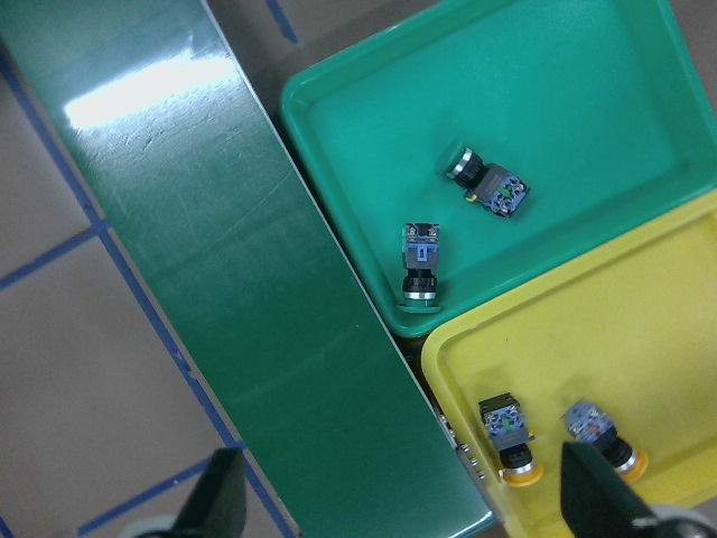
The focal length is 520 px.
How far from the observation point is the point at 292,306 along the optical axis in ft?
1.379

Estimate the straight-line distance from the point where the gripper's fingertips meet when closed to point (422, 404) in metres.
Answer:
0.279

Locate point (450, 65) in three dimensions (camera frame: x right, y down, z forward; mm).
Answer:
(80, -182, 465)

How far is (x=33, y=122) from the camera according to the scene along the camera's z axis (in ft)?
1.553

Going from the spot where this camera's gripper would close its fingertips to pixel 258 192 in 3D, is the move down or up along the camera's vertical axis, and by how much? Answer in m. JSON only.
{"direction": "up", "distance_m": 0.118}

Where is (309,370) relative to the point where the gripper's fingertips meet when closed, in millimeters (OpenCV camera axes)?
(-54, 25, 266)

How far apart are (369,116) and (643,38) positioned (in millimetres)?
251

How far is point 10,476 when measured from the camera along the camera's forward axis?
51.7cm

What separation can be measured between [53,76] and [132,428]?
32.3 cm

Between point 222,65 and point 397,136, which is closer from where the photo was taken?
point 222,65

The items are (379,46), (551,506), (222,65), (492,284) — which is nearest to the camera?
(222,65)

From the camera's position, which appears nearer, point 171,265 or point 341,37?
point 171,265

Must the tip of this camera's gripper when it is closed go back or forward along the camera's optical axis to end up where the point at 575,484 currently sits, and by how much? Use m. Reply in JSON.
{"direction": "back", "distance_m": 0.026}

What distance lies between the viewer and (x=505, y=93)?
1.540ft

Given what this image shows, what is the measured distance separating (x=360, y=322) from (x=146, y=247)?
180mm

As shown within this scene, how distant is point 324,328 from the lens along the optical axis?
42.3 cm

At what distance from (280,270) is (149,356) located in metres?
0.181

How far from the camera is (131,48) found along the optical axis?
1.294 ft

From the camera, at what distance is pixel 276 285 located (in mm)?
418

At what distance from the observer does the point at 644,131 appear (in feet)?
1.551

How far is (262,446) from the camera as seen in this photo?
43.3 centimetres

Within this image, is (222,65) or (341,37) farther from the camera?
(341,37)

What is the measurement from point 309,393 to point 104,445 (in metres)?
0.236

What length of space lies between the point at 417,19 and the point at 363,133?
0.105 metres

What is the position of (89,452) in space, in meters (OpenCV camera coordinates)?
(-0.268, 0.181, 0.512)

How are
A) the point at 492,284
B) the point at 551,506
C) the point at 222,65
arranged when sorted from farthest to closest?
the point at 551,506, the point at 492,284, the point at 222,65

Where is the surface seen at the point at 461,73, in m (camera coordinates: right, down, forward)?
(0.090, -0.175, 0.466)
